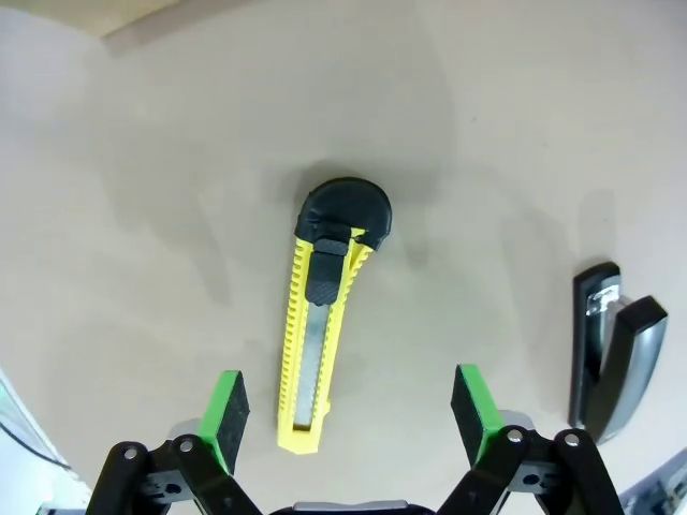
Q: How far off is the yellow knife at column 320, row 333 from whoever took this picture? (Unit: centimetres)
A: 17.4
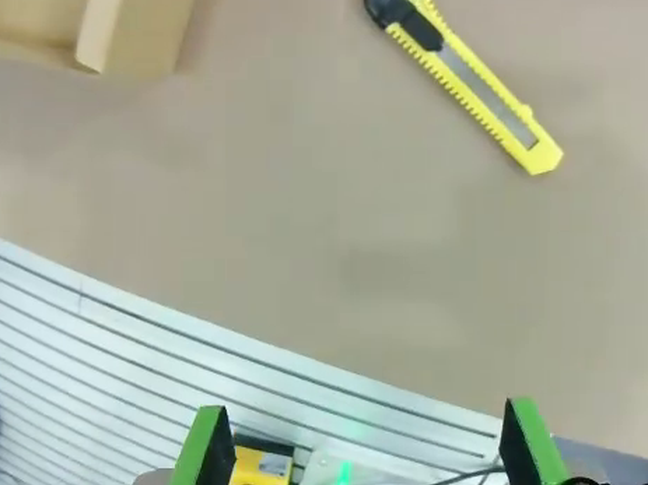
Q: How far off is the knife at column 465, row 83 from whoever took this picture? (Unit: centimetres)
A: 26.3
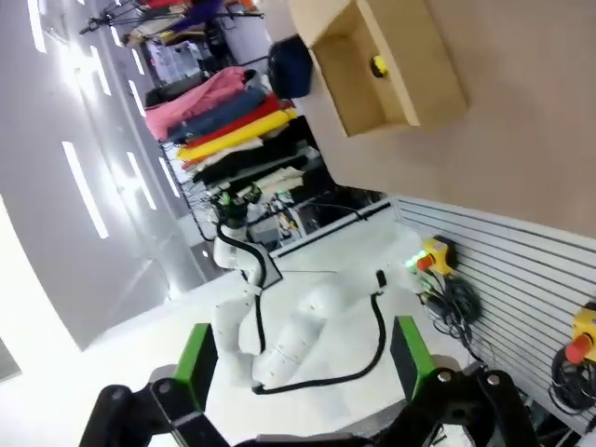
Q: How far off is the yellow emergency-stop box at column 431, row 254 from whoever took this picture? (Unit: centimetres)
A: 83.2
